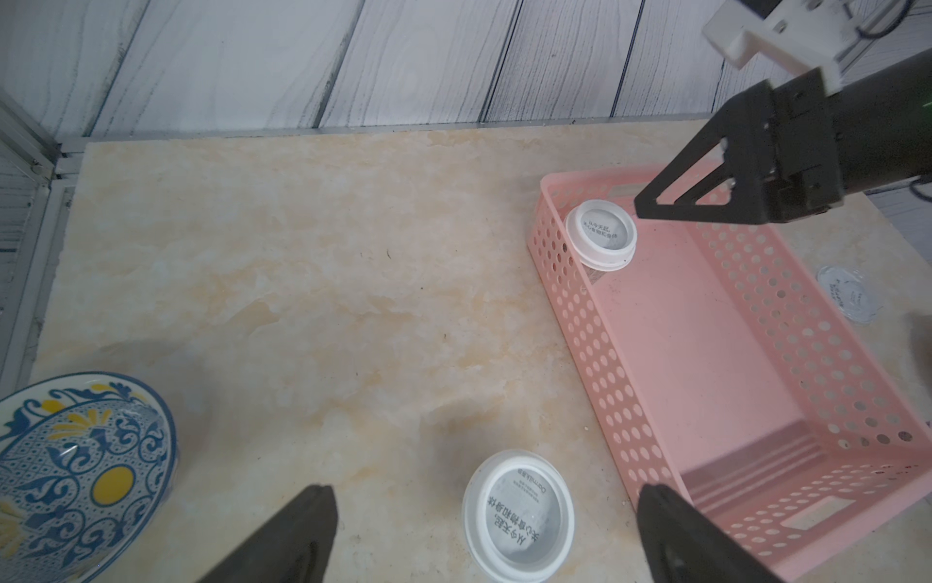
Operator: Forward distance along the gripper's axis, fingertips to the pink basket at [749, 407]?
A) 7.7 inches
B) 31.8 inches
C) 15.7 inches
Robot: A
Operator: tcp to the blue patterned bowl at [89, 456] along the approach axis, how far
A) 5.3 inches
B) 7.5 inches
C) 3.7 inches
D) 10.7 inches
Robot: C
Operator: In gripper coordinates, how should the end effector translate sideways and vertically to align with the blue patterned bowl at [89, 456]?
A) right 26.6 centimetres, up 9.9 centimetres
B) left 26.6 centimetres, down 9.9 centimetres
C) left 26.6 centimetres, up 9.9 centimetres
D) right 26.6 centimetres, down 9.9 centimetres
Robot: B
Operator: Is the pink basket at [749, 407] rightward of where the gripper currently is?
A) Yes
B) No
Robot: A
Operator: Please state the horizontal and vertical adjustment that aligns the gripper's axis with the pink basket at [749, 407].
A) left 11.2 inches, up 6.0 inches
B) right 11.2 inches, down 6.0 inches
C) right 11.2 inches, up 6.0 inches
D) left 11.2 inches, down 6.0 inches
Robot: B
